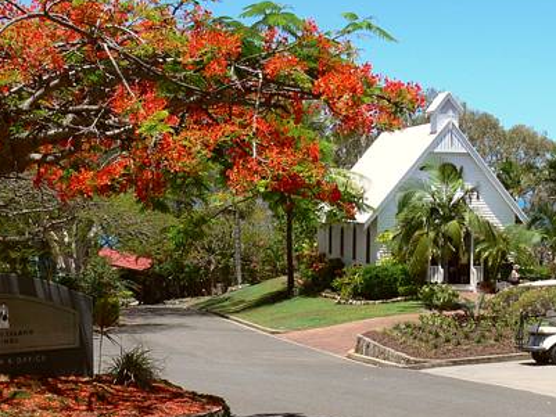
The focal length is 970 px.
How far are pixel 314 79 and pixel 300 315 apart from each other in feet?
90.1

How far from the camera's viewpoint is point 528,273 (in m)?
42.4

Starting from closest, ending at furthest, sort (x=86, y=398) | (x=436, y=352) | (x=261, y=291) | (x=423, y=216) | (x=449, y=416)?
(x=86, y=398) < (x=449, y=416) < (x=436, y=352) < (x=423, y=216) < (x=261, y=291)

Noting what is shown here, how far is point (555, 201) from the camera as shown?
2284 inches

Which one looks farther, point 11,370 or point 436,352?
point 436,352

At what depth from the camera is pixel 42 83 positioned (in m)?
11.3

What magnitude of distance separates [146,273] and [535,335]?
38717 mm

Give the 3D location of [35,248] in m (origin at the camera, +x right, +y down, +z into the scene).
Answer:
(-10.46, 1.73, 41.32)

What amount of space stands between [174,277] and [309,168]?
161 feet

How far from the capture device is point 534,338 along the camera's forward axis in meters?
22.8

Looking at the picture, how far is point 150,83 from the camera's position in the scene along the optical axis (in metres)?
11.6

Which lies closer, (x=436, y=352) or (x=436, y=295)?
(x=436, y=352)

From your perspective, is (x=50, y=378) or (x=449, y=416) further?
(x=449, y=416)

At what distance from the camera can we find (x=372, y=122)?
11069mm

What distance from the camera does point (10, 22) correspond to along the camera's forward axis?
10.2m

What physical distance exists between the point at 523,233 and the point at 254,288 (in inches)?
641

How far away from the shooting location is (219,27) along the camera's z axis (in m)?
11.3

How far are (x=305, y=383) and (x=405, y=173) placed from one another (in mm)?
24807

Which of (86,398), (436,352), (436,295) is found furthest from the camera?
(436,295)

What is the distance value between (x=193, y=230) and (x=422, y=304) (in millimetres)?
18180

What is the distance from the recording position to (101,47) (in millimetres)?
11117

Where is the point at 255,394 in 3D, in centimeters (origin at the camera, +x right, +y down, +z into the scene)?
(-41, 345, 1798)

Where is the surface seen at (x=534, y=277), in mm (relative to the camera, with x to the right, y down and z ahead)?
(10943, 2980, 42452)
